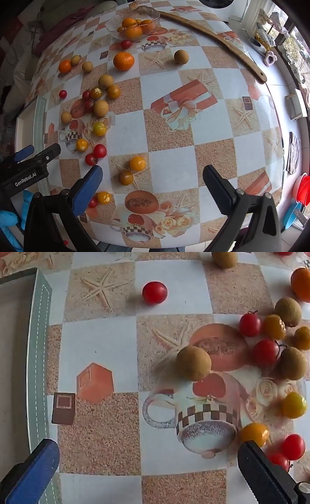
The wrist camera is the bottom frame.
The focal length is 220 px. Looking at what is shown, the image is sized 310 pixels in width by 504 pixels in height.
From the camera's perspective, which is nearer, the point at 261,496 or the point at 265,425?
the point at 261,496

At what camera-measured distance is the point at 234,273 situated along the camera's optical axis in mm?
186

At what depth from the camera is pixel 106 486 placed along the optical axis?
0.483 feet

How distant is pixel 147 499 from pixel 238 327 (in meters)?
0.159

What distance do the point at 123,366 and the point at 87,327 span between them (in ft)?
0.156

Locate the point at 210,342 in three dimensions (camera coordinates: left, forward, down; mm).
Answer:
(-46, 170, -29)

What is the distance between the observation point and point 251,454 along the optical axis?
9.4cm

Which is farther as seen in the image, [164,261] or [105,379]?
[164,261]

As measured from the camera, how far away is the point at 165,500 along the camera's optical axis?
0.145 metres

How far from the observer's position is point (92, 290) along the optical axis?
0.181m

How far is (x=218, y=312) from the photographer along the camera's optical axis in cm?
17.6

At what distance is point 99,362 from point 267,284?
181 millimetres

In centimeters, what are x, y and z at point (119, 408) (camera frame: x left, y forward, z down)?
(2.7, 16.0, 2.3)

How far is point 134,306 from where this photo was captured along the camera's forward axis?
0.581 feet

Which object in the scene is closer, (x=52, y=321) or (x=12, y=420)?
(x=12, y=420)

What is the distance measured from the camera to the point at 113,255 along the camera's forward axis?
0.623ft

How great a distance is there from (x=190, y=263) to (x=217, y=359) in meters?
0.100

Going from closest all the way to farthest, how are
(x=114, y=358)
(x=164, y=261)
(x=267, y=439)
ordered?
(x=267, y=439) < (x=114, y=358) < (x=164, y=261)

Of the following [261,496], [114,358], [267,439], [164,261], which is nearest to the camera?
[261,496]

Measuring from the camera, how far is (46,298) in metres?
0.167

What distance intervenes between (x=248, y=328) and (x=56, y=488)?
0.204m

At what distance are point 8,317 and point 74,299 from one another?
74 millimetres

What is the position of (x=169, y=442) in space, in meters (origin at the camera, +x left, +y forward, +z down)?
(-0.011, 0.155, 0.048)
